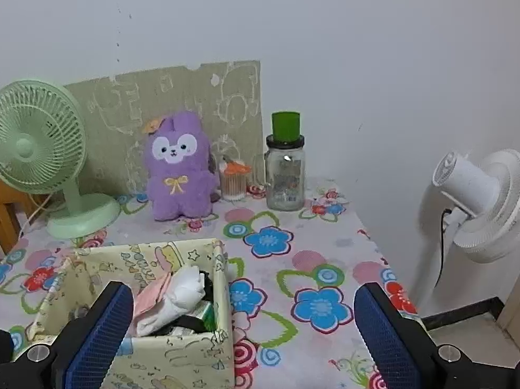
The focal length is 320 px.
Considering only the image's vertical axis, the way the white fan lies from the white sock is up.
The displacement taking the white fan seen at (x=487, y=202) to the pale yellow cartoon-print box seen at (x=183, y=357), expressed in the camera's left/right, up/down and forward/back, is 607 mm to the left, 131 mm down and 328 mm back.
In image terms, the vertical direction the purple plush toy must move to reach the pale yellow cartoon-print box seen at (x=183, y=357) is down.
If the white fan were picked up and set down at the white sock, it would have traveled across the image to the left.
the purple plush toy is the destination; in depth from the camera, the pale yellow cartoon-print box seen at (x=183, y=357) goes farther
